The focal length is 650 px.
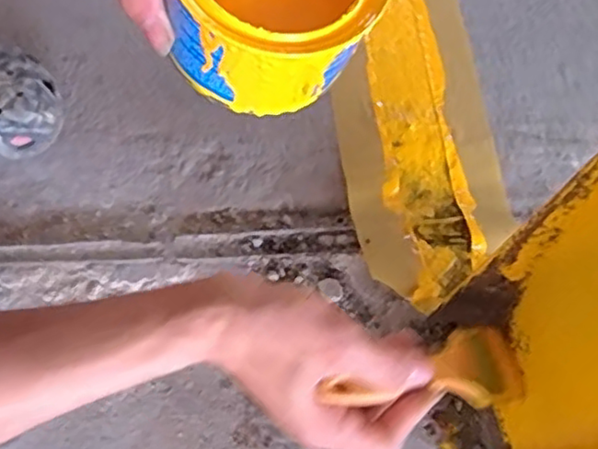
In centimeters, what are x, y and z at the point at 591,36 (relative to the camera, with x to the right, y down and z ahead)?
(29.3, -18.9, 67.0)

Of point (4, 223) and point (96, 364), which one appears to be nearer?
point (96, 364)

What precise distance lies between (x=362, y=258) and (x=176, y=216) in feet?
0.513

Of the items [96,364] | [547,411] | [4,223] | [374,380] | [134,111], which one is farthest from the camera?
[134,111]

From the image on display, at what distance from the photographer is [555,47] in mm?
652

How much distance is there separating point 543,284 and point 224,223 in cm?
25.5

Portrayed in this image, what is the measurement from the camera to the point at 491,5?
67.4 cm

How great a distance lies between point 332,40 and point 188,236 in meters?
0.272

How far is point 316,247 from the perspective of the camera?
531 mm

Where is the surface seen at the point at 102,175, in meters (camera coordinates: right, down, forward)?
(-0.168, -0.042, 0.542)

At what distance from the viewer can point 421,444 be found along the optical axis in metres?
0.459

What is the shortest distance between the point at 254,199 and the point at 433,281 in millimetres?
162

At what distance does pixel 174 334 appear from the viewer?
12.45 inches

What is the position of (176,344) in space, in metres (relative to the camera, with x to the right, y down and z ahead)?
(-0.061, 0.059, 0.316)

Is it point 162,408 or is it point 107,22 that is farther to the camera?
point 107,22

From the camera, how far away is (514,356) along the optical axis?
0.420m

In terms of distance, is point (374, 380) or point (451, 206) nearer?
point (374, 380)

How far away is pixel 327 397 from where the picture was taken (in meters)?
0.332

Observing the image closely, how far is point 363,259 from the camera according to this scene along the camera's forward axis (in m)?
0.524

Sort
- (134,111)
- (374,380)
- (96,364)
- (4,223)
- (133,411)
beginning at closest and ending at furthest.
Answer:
(96,364) < (374,380) < (133,411) < (4,223) < (134,111)

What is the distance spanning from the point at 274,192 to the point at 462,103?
0.204 metres

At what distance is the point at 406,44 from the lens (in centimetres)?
64.3

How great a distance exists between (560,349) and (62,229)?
37.5 cm
